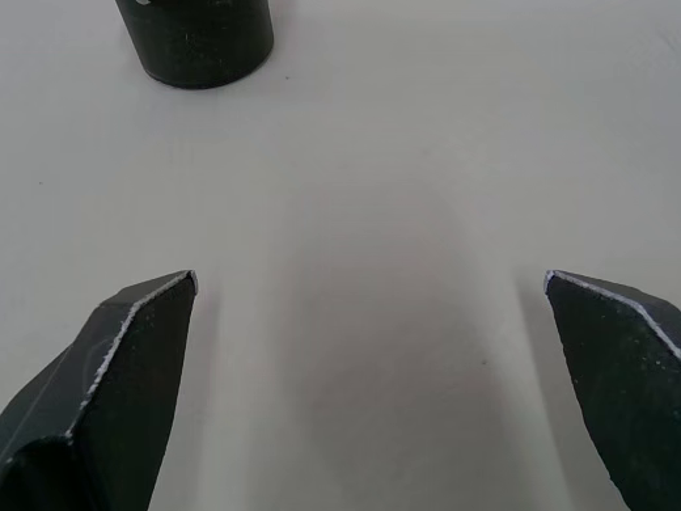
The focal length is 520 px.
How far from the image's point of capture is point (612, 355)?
0.08 metres

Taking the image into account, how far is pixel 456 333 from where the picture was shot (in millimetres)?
116

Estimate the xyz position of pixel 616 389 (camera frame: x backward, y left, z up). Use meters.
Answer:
(-0.077, -0.041, -0.020)

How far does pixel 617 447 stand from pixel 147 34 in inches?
6.36

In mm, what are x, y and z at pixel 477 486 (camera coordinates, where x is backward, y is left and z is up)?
(-98, -26, -44)

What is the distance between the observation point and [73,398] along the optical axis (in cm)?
6.0

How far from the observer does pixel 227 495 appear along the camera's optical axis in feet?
0.32

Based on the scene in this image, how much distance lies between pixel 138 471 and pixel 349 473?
4.4 centimetres

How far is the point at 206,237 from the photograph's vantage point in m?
0.13

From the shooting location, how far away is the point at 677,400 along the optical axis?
64mm

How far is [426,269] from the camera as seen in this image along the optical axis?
0.410 ft

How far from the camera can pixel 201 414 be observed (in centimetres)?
10.8

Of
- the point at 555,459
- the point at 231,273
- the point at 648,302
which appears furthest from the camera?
the point at 231,273

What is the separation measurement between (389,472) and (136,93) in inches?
5.66

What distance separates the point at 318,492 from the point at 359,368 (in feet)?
0.09

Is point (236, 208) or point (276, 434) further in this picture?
point (236, 208)

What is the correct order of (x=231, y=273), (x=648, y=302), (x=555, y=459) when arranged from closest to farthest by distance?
(x=648, y=302)
(x=555, y=459)
(x=231, y=273)

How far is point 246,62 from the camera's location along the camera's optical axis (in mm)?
169

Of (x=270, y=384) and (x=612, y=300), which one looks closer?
(x=612, y=300)

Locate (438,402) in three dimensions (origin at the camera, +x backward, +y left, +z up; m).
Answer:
(-0.107, -0.020, -0.031)

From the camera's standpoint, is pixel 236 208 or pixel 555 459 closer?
pixel 555 459

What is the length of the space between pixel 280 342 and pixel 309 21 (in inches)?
5.00

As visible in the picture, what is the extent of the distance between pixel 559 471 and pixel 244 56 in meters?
0.15
